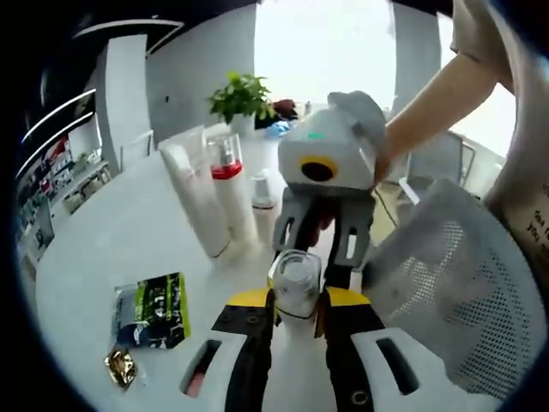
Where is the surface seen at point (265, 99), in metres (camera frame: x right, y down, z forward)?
(-0.144, -0.603, 0.838)

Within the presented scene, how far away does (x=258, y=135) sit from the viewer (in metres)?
0.878

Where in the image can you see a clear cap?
(296, 281)

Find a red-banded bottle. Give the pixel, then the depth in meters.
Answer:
(228, 184), 0.207 meters

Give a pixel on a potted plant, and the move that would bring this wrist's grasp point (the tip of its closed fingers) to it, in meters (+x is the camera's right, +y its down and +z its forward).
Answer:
(242, 95), offset (-0.249, -0.631, 0.632)

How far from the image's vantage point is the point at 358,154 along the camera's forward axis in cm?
10.6

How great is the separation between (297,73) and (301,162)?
7.595 ft

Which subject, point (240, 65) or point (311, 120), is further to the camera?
point (240, 65)

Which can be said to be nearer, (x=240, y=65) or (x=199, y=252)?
(x=199, y=252)

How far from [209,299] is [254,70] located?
251.5 cm

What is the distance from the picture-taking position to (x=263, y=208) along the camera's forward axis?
217mm

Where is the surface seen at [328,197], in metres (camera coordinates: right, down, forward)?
(0.033, -0.012, 0.161)

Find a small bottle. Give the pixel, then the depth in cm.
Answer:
(262,202), 21.3 cm

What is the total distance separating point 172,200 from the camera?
0.393 metres

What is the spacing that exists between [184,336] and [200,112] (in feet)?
9.304

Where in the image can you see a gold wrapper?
(120, 366)

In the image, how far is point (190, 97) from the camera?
199.1 centimetres

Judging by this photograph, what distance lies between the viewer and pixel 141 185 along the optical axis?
1.591ft

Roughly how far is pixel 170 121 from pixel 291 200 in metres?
3.175

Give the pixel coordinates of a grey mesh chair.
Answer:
(455, 275)

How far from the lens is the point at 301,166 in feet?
0.400

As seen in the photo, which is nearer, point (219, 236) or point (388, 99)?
point (219, 236)

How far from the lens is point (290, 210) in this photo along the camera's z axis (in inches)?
6.67
